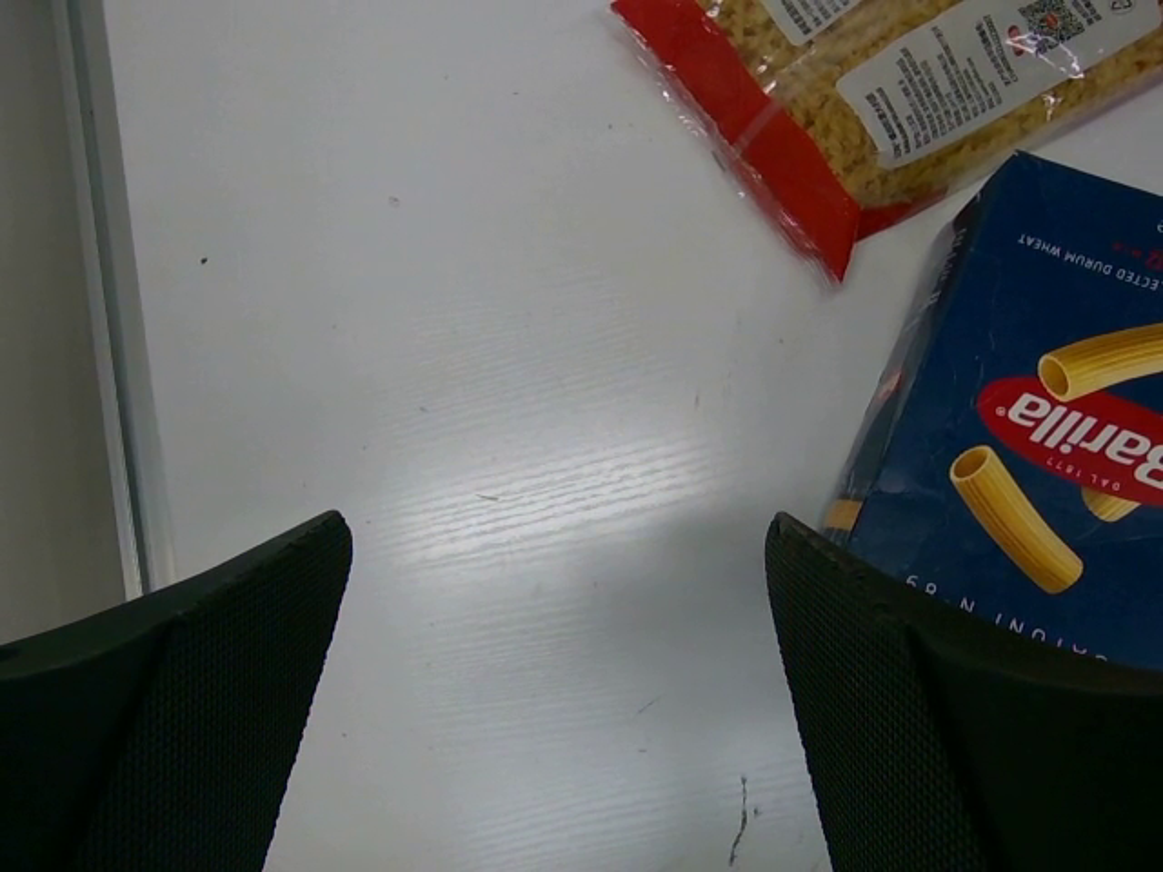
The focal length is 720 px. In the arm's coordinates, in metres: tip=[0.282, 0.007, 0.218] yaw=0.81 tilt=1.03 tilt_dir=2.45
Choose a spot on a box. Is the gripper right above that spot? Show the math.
Box: at (1003, 480)
Spot straight below the gripper: (619, 537)
Gap right in the picture ≈ 0.150 m
Gap up in the picture ≈ 0.020 m
Picture right, in the arm's axes = (cos(yaw), sin(yaw)) = (cos(0.81), sin(0.81)) = (0.689, 0.724)
Picture up, in the arm's axes = (-sin(yaw), cos(yaw)) = (-0.724, 0.689)
Move = gap right × picture right + gap up × picture up = 0.150 × (0.689, 0.724) + 0.020 × (-0.724, 0.689) = (0.089, 0.122) m
Goal = tip + move = (0.282, 0.007) + (0.089, 0.122) = (0.371, 0.129) m
Length of the move = √(0.089² + 0.122²) = 0.151 m
Lined up (within 0.02 m)? 0.151 ≥ 0.02, so no
